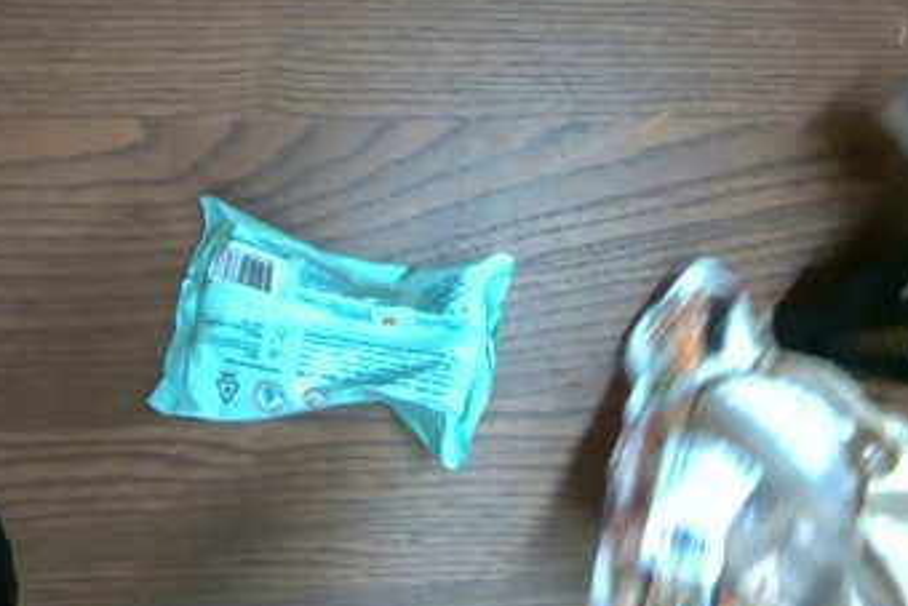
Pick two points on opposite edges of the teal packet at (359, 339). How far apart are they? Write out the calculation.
Physical span ≈ 12.3 cm
Edge pixels: (179, 304), (494, 365)
Apparent span = √((494 - 179)² + (365 - 304)²) = 321 px
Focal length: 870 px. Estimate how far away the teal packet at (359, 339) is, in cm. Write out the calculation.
Depth = focal length · physical span / apparent span = 870 · 12.3 / 321 = 33.3 cm
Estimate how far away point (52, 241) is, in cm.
34.2
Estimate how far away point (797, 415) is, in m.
0.361
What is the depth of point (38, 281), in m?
0.340
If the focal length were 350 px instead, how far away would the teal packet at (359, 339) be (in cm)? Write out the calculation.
Depth = focal length · physical span / apparent span = 350 · 12.3 / 321 = 13.4 cm
